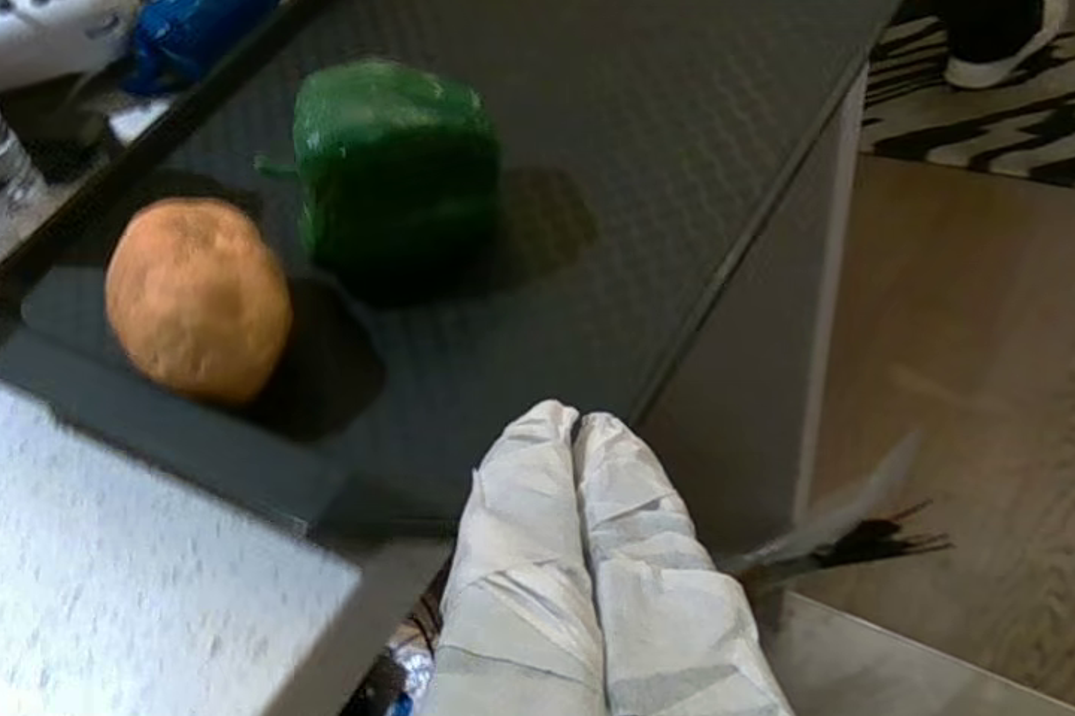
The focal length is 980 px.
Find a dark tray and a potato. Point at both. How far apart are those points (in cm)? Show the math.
Dark tray: at (660, 63), depth ≈ 43.8 cm
Potato: at (196, 279), depth ≈ 32.3 cm
Offset across the image ≈ 21.4 cm
Depth offset = 43.8 − 32.3 = 11.5 cm
Straight-line distance = √(offset across the image² + depth offset²) = √(21.4² + 11.5²) = 24.3 cm
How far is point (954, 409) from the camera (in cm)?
125.0
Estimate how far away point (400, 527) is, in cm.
30.1
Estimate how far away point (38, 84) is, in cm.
51.2
